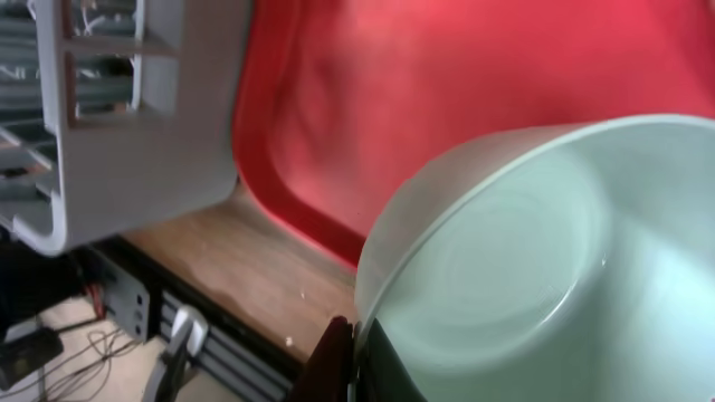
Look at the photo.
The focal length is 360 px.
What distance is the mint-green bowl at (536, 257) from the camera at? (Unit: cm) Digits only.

13.2

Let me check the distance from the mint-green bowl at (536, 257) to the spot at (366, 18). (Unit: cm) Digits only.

12.9

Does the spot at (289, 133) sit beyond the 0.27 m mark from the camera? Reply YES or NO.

NO

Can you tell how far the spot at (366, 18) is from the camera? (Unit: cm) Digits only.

17.0

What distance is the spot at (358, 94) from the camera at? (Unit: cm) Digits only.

18.4

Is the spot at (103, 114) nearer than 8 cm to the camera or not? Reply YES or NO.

NO

